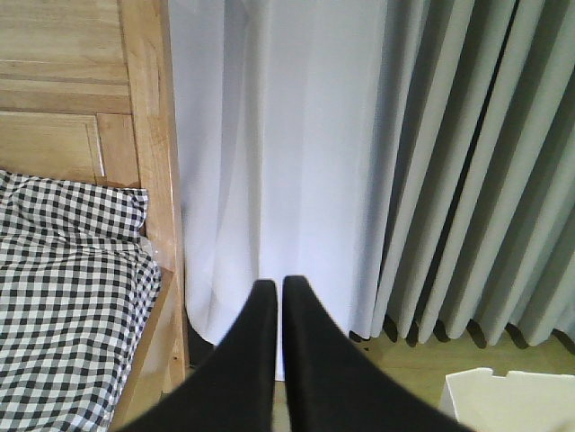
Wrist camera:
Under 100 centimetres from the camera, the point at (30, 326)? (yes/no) yes
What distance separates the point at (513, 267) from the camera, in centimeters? 122.2
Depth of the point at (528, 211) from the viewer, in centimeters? 116.2
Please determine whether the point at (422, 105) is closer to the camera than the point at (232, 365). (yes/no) no
